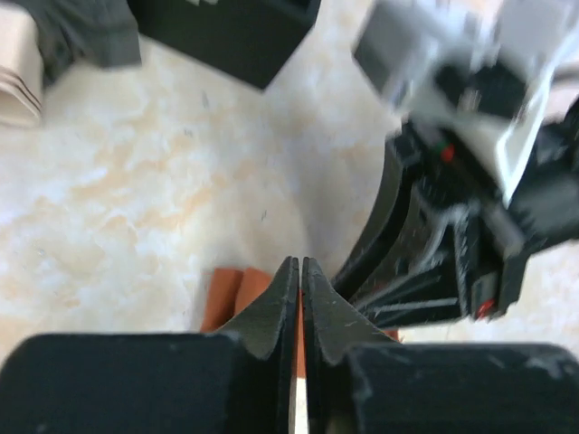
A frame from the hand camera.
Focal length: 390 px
measured depth of the spot at <2, 174> (cm) = 19.8
measured depth of the spot at <127, 227> (cm) = 21.7
measured depth of the spot at <142, 228> (cm) = 22.0
measured depth of the spot at <486, 305> (cm) = 19.0
measured depth of the spot at <145, 246> (cm) = 21.9
